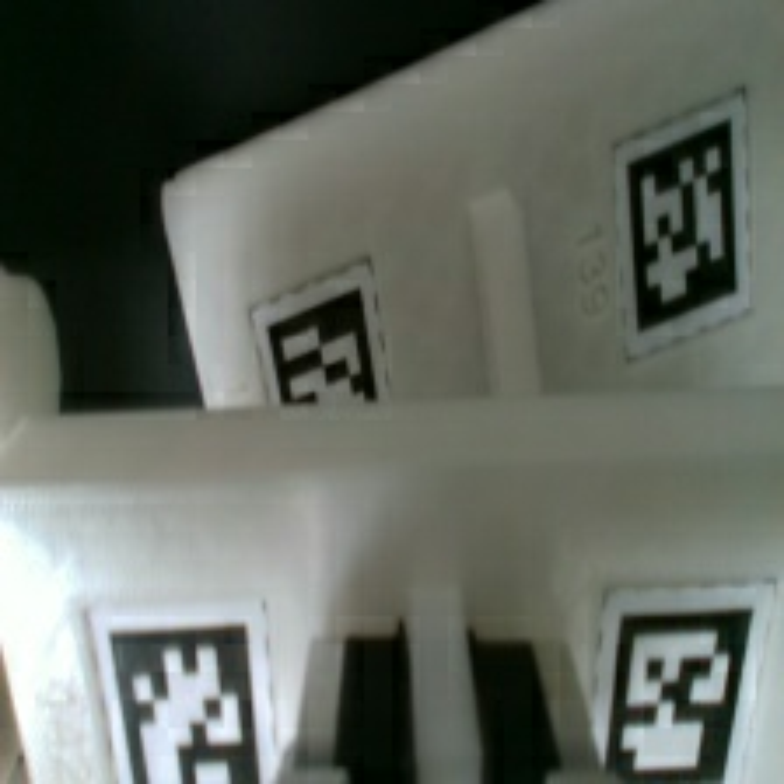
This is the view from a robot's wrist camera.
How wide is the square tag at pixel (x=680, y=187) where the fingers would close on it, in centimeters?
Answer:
2.5 cm
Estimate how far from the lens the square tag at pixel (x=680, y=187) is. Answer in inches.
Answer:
4.2 in
